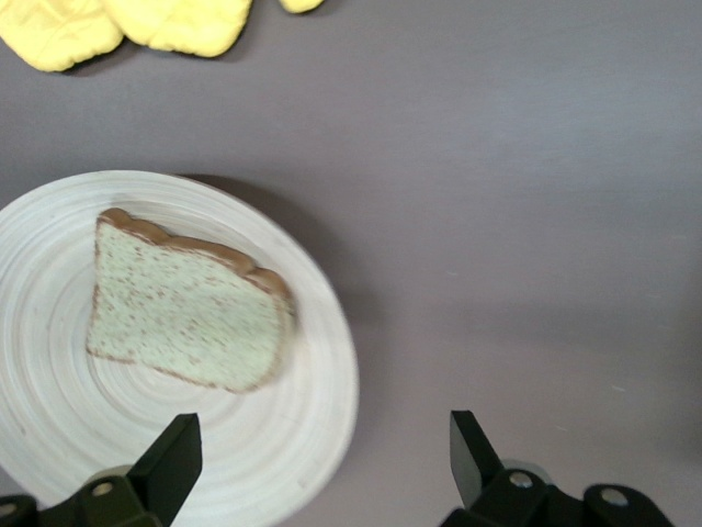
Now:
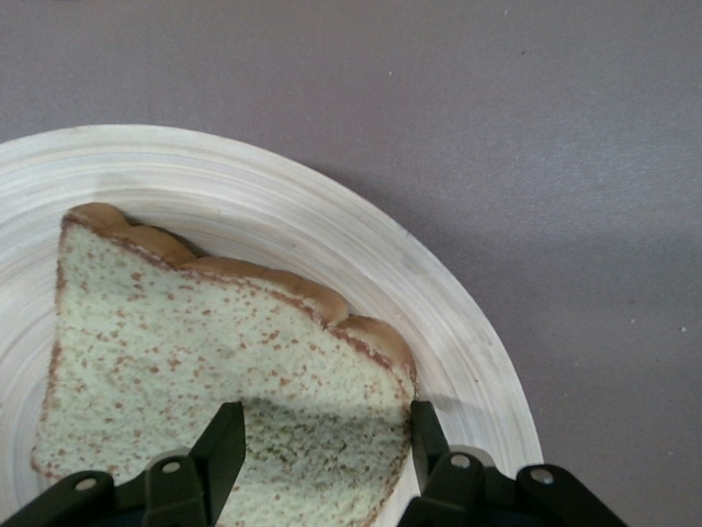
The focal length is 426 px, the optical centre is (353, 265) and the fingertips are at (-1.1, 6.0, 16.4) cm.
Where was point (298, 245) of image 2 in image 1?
[222, 230]
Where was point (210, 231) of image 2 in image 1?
[175, 222]
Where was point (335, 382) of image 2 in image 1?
[245, 302]
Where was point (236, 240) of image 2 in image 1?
[190, 227]
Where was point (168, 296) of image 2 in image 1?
[155, 259]
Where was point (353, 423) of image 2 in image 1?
[256, 324]
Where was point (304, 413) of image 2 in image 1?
[231, 319]
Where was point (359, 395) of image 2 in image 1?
[258, 309]
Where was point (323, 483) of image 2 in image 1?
[243, 356]
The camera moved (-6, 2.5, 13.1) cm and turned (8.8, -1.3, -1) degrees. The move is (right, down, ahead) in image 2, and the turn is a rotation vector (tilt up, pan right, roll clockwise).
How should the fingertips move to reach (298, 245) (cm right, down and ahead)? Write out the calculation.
Same point in image 1: (222, 230)
Lens distortion: small
With the camera's turn undone = (222, 230) rotated by (-8.8, 1.3, 1) degrees = (233, 293)
Shift in x = 233 - 298 = -65 px
Pixels from centre = 233 - 353 = -120 px
Depth = (focal length * move right - pixels from centre * move ahead) / shift = (426 * (-6) - (-120) * 13.1) / (-65) = (-2556 - (-1572)) / (-65) = -984 / (-65) = 15.1 cm
Right of the camera = (x - centre x) * depth / focal length = (298 - 353) * 15.1 / 426 = -1.9 cm
Down from the camera = (y - centre y) * depth / focal length = (245 - 265) * 15.1 / 426 = -0.7 cm
From the fingertips = (right, down, depth) - fingertips = (-1.9, -0.7, 15.1) - (-1.1, 6.0, 16.4) = (-0.8, -6.7, -1.3) cm
Would closing now pinch that exact spot? no
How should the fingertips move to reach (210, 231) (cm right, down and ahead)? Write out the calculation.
Same point in image 1: (175, 222)
Lens distortion: small
With the camera's turn undone = (175, 222) rotated by (-8.8, 1.3, 1) degrees = (187, 285)
Shift in y = 285 - 231 = 54 px
Pixels from centre = 285 - 265 = 20 px
Depth = (focal length * move down - pixels from centre * move ahead) / shift = (426 * 2.5 - 20 * 13.1) / 54 = (1065 - 262) / 54 = 803 / 54 = 14.9 cm
Right of the camera = (x - centre x) * depth / focal length = (210 - 353) * 14.9 / 426 = -5.0 cm
Down from the camera = (y - centre y) * depth / focal length = (231 - 265) * 14.9 / 426 = -1.2 cm
From the fingertips = (right, down, depth) - fingertips = (-5.0, -1.2, 14.9) - (-1.1, 6.0, 16.4) = (-3.9, -7.2, -1.5) cm
Would closing now pinch that exact spot? no
